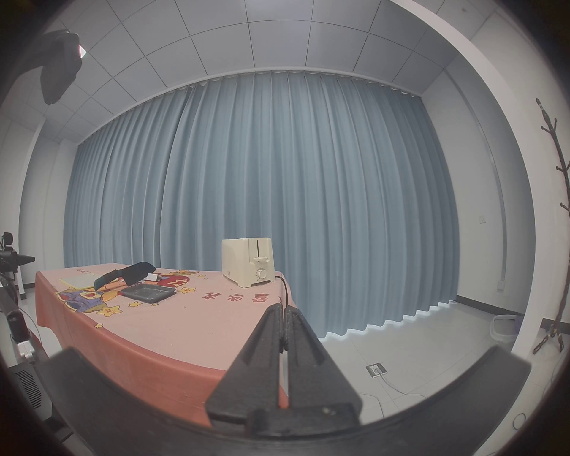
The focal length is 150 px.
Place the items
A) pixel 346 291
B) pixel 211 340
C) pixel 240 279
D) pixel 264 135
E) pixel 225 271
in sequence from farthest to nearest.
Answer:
pixel 264 135 → pixel 346 291 → pixel 225 271 → pixel 240 279 → pixel 211 340

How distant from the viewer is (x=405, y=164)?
1270 millimetres

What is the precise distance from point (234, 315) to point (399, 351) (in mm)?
1342

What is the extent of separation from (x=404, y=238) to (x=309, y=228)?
91.9cm

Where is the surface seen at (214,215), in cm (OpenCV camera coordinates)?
(-58.2, -10.5, 123.3)

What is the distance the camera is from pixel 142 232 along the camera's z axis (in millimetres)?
1180

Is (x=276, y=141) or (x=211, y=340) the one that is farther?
(x=276, y=141)

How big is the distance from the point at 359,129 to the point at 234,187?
1.36 m

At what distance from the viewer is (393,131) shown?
1.30 metres

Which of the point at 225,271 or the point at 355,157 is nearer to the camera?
the point at 225,271

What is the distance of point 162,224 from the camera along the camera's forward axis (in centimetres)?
117.5

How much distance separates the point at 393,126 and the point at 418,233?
3.941 feet

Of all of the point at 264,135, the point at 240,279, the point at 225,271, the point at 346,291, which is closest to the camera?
the point at 240,279

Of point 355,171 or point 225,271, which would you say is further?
point 355,171

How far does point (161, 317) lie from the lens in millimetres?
237

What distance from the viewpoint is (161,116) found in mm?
1317

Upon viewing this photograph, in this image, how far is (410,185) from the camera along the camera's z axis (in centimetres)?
125.3

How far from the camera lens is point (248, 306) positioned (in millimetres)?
334

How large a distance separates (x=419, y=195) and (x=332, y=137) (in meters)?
1.09

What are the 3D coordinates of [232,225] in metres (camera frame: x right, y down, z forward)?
(-0.416, -0.019, 1.224)

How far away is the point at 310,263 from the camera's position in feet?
4.05

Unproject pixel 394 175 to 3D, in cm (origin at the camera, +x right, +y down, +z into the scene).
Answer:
(107.6, -51.4, 126.8)

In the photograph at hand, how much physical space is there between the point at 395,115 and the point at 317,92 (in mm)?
968
